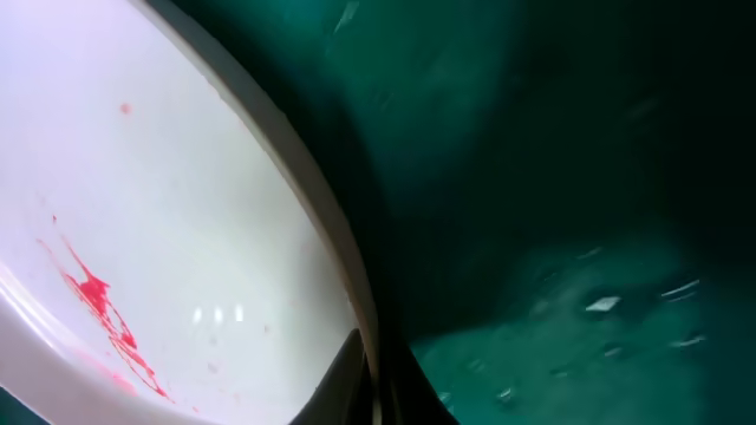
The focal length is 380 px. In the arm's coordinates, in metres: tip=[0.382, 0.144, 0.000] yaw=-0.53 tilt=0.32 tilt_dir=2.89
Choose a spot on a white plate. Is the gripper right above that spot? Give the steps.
White plate: pixel (182, 263)
Where the gripper would land: (379, 338)
Offset right in the image ≈ -0.057 m
Offset up in the image ≈ 0.012 m
Image right, in the arm's axes = (cos(yaw), sin(yaw)) = (cos(-0.53), sin(-0.53)) = (0.863, -0.506)
Image up, in the arm's axes = (-sin(yaw), cos(yaw)) = (0.506, 0.863)
Move = offset right * image right + offset up * image up = -0.057 * (0.863, -0.506) + 0.012 * (0.506, 0.863) = (-0.043, 0.039) m
Goal = tip + move = (0.382, 0.144) + (-0.043, 0.039) = (0.339, 0.183) m
Length of the move = sqrt((-0.043)^2 + 0.039^2) = 0.058 m
Lined up (within 0.02 m)? 0.058 >= 0.02, so no
